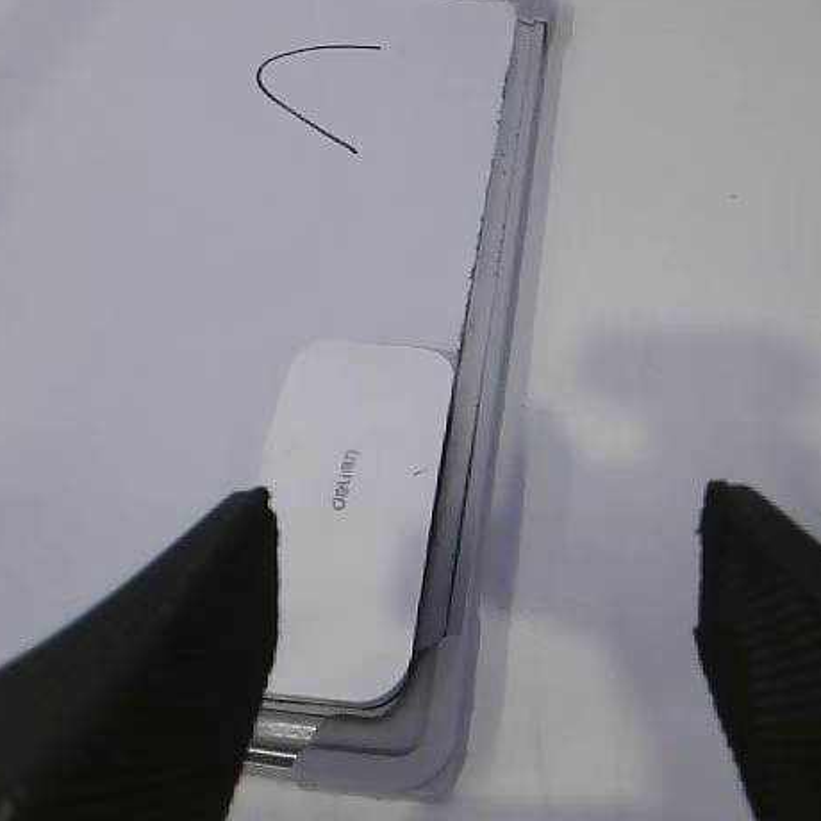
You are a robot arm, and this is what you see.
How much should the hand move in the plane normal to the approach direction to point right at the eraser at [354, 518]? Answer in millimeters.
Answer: The gripper should go 41mm left and 92mm down.
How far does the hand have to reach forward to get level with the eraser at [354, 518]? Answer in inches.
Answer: 5.5in from the fingertips.
